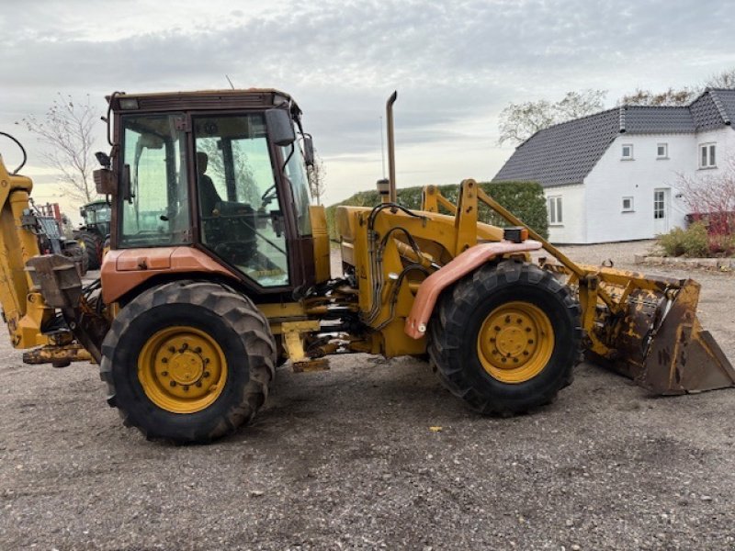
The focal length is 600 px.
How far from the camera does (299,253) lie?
4695 millimetres

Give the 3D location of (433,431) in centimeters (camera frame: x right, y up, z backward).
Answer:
(48, -115, -444)

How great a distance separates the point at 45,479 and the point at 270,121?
2829 mm

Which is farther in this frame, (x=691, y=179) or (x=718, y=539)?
(x=691, y=179)

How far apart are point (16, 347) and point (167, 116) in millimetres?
2221

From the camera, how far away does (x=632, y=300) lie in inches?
206

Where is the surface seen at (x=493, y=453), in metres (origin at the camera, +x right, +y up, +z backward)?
(0.84, -1.18, -4.00)

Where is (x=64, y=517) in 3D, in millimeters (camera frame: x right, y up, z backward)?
(-1727, -1381, -3432)

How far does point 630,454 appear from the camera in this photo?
3.89 meters

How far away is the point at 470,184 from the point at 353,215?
1.03m

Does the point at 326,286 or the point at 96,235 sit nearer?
the point at 326,286

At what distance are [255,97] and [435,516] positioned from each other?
10.4ft

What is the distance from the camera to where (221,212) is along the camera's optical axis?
457 cm

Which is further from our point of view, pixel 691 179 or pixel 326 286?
pixel 691 179

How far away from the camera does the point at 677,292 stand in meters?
4.79

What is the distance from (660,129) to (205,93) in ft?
73.5

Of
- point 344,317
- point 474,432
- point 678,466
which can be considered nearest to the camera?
point 678,466

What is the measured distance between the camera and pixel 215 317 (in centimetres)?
422

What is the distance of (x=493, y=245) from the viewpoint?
4668mm

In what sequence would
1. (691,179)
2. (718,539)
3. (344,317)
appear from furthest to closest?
(691,179) > (344,317) > (718,539)

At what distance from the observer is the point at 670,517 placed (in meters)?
3.14

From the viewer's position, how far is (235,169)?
461cm

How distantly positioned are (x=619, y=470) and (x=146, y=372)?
323 cm
